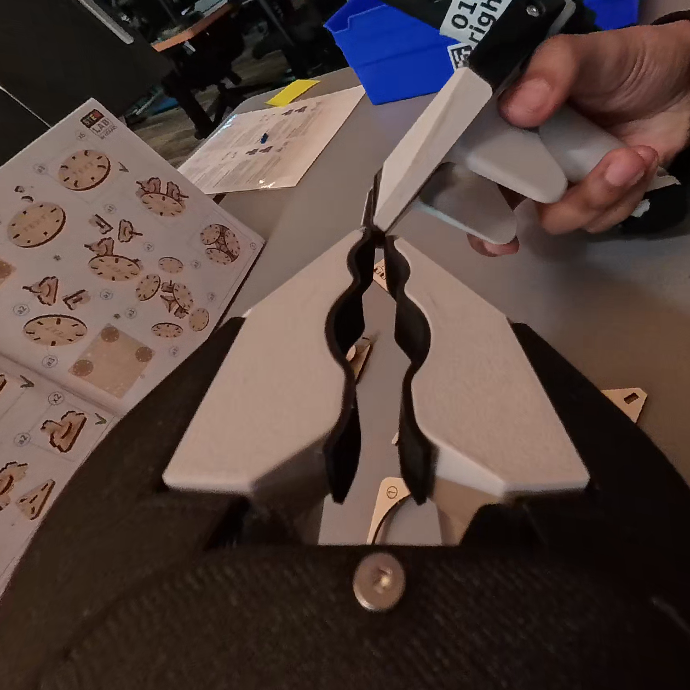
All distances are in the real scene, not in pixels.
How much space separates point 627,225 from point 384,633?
8.83 inches

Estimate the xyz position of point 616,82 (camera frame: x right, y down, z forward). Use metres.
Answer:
(0.117, -0.113, 0.163)

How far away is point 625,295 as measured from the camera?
0.710ft

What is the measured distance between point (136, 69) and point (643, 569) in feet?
1.506

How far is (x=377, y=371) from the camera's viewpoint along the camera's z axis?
0.266m

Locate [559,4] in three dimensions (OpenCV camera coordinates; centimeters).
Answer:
(8.1, -12.8, 14.0)

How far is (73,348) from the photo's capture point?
1.000 ft

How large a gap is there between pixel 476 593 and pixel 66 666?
0.139 ft

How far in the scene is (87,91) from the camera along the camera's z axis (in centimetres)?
34.0

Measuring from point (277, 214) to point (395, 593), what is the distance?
421mm

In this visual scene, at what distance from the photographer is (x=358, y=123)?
0.485m

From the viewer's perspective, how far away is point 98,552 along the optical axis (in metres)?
0.064

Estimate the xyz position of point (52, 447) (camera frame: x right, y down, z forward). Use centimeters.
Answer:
(-17.1, 5.6, 29.5)

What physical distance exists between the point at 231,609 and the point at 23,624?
25 mm

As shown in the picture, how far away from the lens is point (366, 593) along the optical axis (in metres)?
0.055

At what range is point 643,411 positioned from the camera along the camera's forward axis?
0.185 metres

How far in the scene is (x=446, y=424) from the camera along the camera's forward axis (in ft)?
0.244
